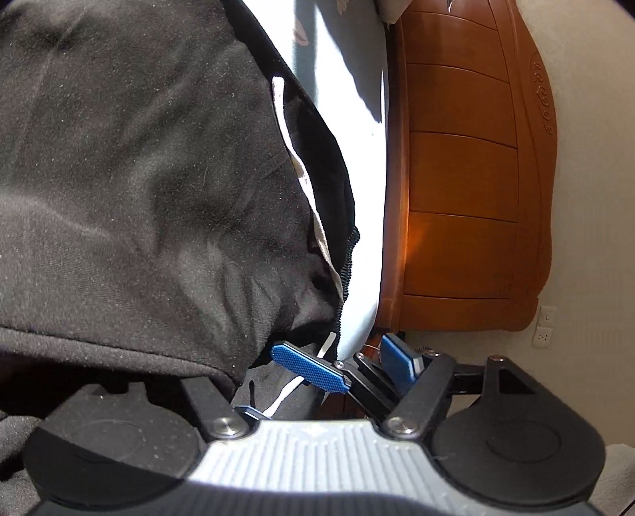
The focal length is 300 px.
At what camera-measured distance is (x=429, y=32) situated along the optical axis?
2.519 feet

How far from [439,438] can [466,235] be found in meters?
0.907

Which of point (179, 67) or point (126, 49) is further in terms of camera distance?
point (179, 67)

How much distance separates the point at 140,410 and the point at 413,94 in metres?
1.004

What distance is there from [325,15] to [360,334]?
657 millimetres

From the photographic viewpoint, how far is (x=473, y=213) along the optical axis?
832 millimetres

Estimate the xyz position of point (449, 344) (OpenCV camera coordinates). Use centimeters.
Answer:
(48.6, 31.3, 98.6)

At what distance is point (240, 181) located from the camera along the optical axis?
0.632 feet

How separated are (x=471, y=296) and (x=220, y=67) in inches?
36.74

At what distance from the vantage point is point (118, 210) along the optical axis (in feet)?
0.365

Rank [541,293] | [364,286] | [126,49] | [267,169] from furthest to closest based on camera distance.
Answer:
[541,293] > [364,286] > [267,169] > [126,49]

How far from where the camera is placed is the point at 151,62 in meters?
0.109

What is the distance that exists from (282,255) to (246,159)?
0.097m

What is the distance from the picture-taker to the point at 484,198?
0.824 meters

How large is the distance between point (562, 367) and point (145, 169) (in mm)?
1513

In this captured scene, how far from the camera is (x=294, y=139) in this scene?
25.7 cm

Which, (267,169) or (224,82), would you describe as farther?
(267,169)

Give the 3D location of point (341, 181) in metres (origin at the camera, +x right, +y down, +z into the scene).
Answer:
(0.027, -0.089, 0.336)

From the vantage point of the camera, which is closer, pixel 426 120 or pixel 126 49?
pixel 126 49

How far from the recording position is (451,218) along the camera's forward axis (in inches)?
33.16

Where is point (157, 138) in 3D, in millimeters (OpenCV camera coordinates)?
(-80, -61, 127)

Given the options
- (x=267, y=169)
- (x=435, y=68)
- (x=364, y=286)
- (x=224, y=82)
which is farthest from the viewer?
(x=435, y=68)

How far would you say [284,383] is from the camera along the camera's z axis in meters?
0.274
